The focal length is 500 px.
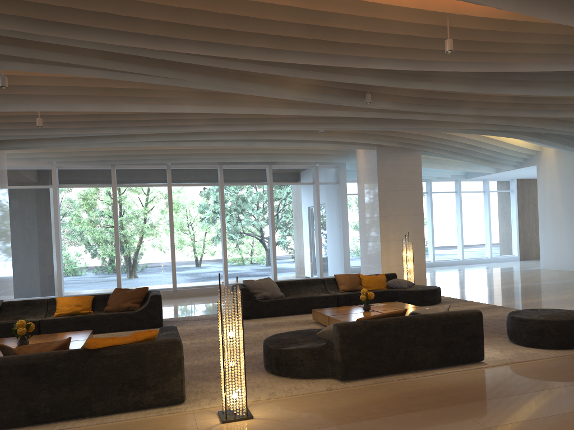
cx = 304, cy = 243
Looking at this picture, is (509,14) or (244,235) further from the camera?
(244,235)

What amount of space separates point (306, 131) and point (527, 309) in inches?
229

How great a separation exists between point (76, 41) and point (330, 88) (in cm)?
363

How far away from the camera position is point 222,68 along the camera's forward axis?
6444mm

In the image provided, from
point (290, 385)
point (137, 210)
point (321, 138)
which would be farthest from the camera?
point (137, 210)

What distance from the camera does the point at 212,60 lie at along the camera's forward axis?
5.80 metres

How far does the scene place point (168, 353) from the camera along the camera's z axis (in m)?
4.36

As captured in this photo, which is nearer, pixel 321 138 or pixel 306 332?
pixel 306 332

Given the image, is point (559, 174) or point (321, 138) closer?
point (321, 138)

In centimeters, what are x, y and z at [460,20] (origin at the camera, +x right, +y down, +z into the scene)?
(184, -262, 584)

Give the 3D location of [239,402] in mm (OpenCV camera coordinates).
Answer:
(-579, 1417, 4419)

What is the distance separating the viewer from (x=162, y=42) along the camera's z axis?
525 centimetres

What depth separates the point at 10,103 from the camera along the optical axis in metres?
7.32

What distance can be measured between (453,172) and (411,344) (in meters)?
16.2

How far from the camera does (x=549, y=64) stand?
259 inches

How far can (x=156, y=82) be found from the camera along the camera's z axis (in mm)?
6358

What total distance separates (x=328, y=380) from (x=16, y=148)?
866 centimetres

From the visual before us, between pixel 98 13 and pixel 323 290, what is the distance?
256 inches

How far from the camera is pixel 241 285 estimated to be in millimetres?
9540

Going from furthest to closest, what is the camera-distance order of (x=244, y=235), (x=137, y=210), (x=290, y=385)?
(x=244, y=235)
(x=137, y=210)
(x=290, y=385)

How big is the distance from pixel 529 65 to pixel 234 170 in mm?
8816

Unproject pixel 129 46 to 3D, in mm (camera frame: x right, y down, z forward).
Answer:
(-1797, -2031, 5105)

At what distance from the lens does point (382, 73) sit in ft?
22.4
